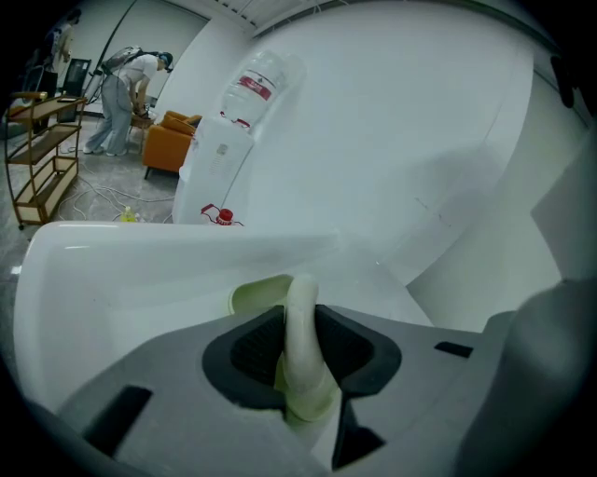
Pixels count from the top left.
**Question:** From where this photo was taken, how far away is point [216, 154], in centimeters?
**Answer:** about 66.0 centimeters

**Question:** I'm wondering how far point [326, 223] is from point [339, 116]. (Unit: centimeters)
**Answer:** about 42.6 centimeters

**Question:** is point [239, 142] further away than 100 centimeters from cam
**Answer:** nope

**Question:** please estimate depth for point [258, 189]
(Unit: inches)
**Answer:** about 27.4 inches

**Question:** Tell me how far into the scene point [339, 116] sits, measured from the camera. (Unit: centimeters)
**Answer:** about 43.5 centimeters

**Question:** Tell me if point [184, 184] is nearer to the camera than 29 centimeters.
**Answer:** nope

